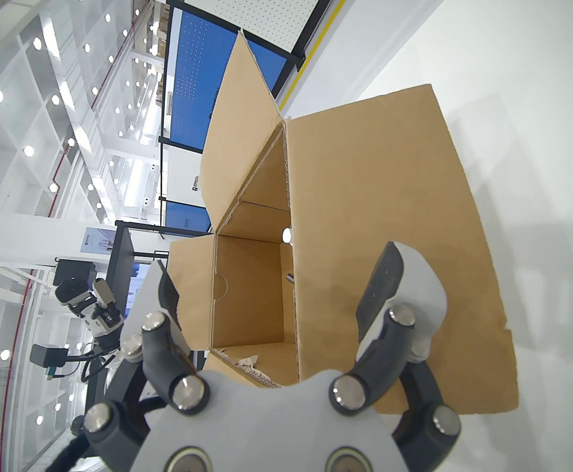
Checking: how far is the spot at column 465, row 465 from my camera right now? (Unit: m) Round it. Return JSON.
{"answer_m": 0.17}
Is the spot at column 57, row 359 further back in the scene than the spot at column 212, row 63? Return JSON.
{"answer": false}
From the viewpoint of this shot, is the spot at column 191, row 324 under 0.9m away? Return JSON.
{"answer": true}
